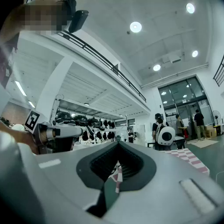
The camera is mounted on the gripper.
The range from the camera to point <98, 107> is 3.92 m.
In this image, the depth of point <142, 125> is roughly 4.40 m.
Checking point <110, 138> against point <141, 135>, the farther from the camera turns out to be point <141, 135>.
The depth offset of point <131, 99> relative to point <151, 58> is -0.66 m.
